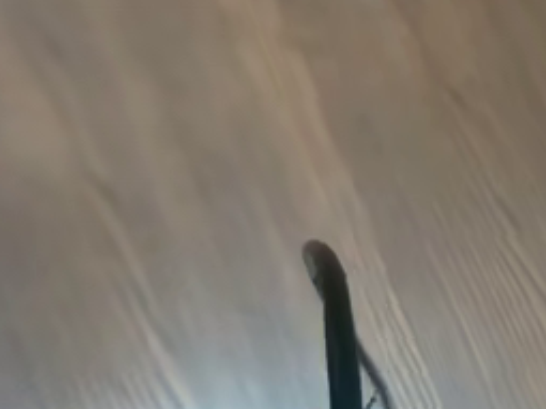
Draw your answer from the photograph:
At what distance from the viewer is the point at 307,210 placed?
511 mm

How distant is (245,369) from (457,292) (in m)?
0.171

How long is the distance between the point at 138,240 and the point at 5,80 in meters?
0.139

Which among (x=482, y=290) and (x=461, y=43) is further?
(x=461, y=43)

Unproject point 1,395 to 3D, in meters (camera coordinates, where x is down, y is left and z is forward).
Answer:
(0.116, 0.163, 0.442)

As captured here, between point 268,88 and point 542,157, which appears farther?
point 542,157

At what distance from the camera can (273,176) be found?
20.12 inches

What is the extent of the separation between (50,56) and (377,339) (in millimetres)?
302

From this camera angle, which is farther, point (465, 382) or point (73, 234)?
point (465, 382)

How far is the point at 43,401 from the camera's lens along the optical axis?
0.445 metres

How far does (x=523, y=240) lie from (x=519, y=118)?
10.6 cm

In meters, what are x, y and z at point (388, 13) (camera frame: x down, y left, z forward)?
(-0.157, -0.096, 0.566)

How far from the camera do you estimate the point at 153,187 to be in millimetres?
492

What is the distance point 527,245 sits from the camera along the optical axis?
1.780ft

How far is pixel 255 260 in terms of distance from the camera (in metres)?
0.494

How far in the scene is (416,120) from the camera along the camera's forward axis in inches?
21.57

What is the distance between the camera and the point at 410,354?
19.68 inches
